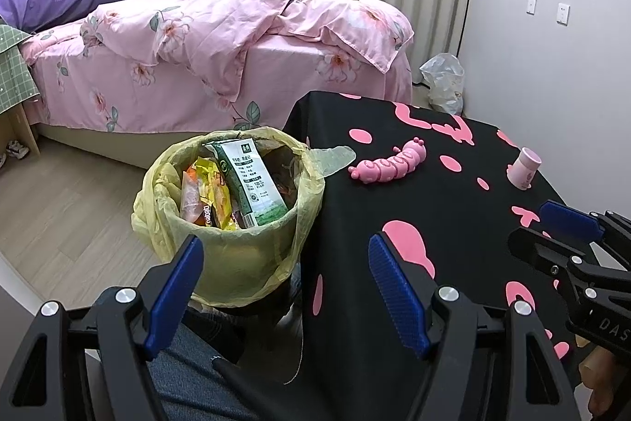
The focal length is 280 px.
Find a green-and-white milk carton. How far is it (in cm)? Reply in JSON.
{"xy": [249, 183], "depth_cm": 38.7}
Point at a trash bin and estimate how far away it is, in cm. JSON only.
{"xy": [219, 252], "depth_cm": 30.0}
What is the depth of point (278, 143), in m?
0.44
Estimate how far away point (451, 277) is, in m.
0.24
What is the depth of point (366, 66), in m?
0.61
